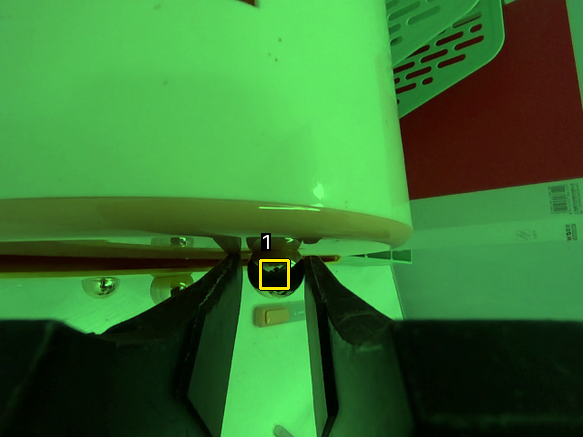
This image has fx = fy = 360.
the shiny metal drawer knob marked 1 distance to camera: 13.5 cm
